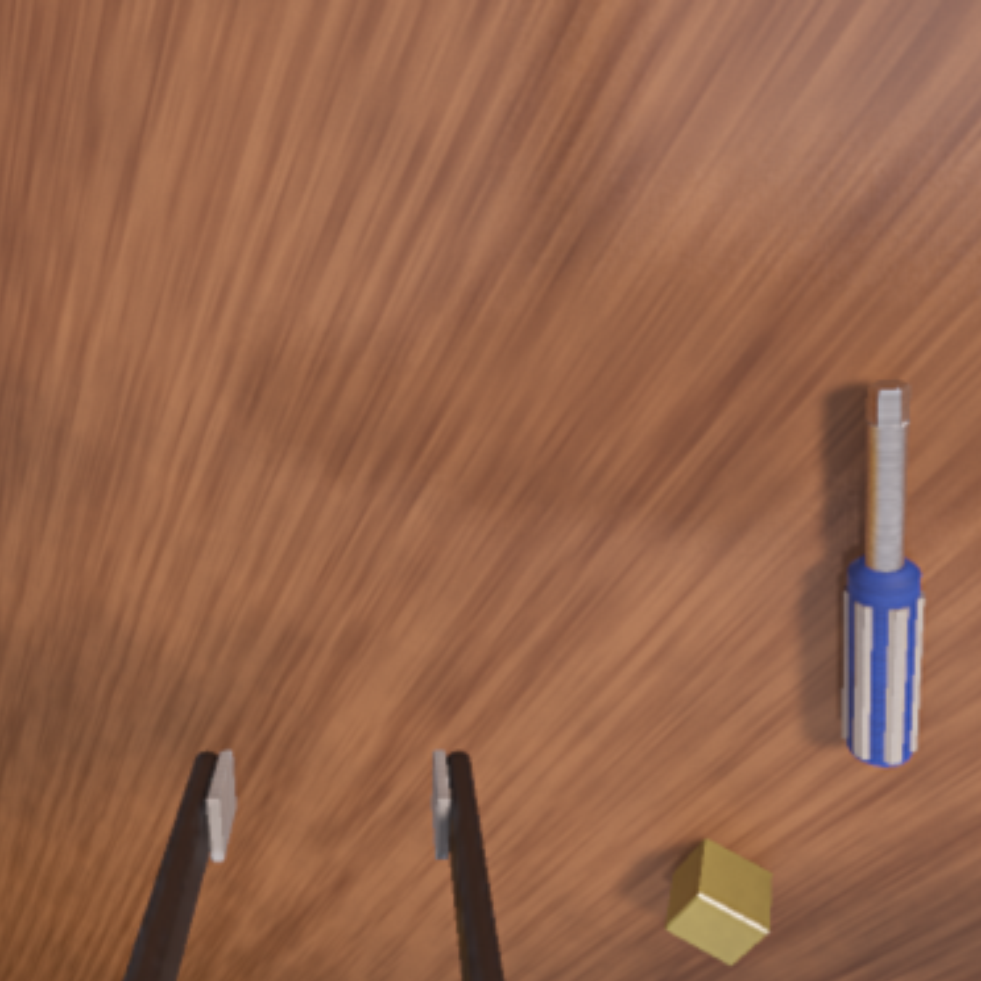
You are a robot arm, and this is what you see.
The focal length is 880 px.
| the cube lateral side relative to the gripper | Right |
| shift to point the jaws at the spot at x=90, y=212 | 9 centimeters to the left, 11 centimeters up |
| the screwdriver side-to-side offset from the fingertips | 15 centimeters to the right |
